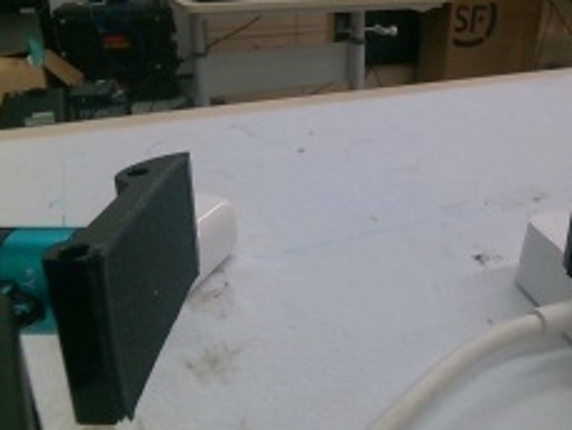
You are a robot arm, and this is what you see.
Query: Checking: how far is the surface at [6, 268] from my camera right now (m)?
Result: 0.081 metres
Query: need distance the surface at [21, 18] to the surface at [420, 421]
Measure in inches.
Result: 131.6 inches
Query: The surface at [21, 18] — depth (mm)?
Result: 2964 millimetres
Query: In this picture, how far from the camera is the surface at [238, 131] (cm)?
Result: 39.6 centimetres
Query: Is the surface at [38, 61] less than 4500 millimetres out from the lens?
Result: yes
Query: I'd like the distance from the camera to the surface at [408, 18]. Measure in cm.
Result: 273.4 centimetres
